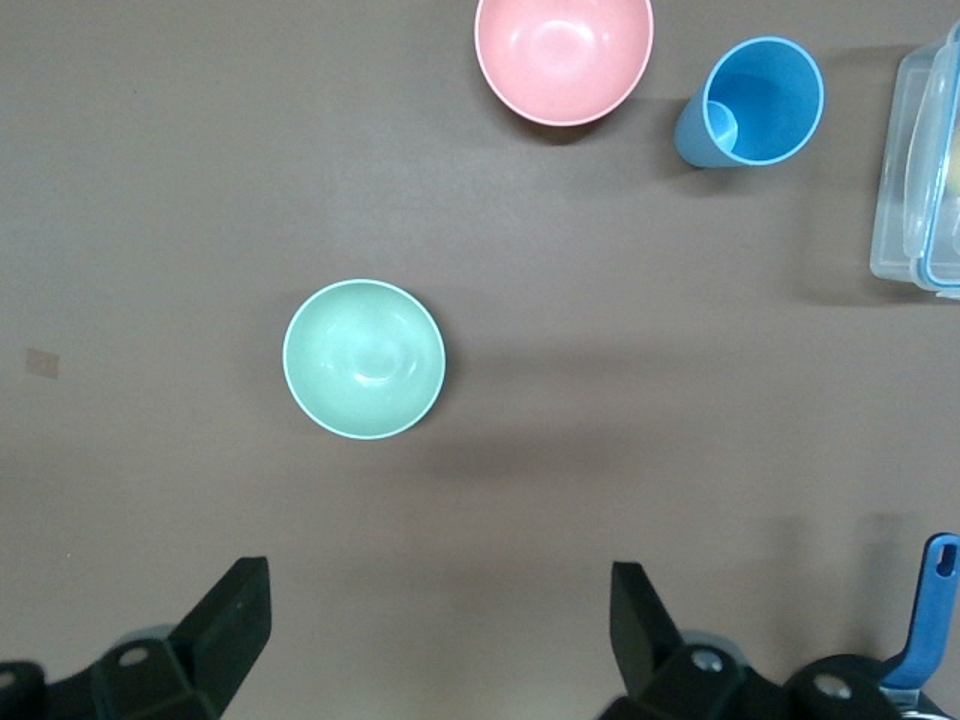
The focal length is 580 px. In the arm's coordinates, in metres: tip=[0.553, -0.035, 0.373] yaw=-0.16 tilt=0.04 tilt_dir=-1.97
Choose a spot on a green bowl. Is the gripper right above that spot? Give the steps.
Green bowl: pixel (365, 359)
Spot straight below the gripper: (471, 365)
Error right in the picture ≈ -0.096 m
Error up in the picture ≈ 0.008 m
Picture right, in the arm's axes = (cos(yaw), sin(yaw)) = (cos(-0.16), sin(-0.16)) = (0.987, -0.159)
Picture up, in the arm's axes = (-sin(yaw), cos(yaw)) = (0.159, 0.987)
Move = error right · picture right + error up · picture up = -0.096 · (0.987, -0.159) + 0.008 · (0.159, 0.987) = (-0.093, 0.023) m
Target = tip + move = (0.553, -0.035) + (-0.093, 0.023) = (0.460, -0.012) m
Length of the move = √((-0.093)² + 0.023²) = 0.096 m
Lined up (within 0.02 m)? 0.096 ≥ 0.02, so no
